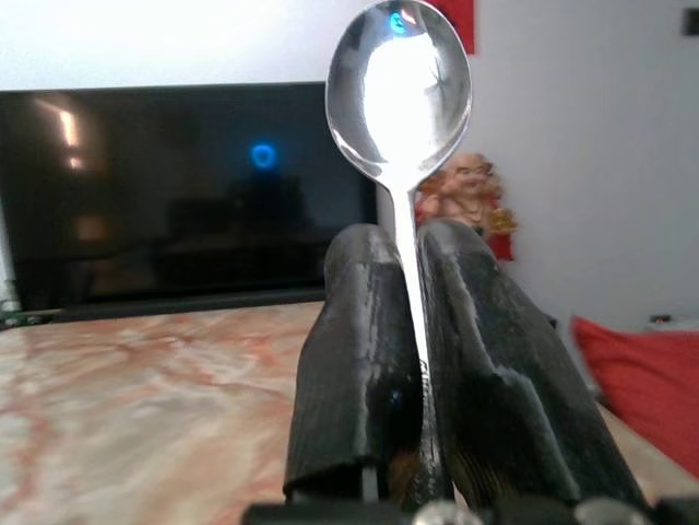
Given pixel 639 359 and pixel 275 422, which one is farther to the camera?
pixel 639 359

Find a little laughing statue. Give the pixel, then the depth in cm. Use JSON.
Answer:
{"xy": [470, 191], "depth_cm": 121.6}

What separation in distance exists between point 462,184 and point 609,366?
59.8 centimetres

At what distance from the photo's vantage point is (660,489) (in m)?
0.35

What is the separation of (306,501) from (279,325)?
0.70 meters

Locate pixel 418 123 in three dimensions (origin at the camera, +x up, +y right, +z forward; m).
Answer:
(0.035, 0.019, 0.114)

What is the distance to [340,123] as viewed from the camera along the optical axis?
11.8 cm

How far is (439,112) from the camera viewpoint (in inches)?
4.48

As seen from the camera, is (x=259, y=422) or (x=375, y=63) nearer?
(x=375, y=63)

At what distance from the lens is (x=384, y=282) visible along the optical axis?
0.232 ft

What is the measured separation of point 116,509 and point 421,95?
0.38 m

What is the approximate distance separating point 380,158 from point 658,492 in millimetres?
391

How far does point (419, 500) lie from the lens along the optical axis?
0.226 ft

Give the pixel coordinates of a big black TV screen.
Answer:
(187, 197)

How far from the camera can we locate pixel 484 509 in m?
0.07

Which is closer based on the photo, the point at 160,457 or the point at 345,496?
the point at 345,496

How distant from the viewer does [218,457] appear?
0.39m

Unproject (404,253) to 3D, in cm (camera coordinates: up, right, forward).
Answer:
(0.1, 1.3, 9.9)

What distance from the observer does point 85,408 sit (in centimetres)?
49.6
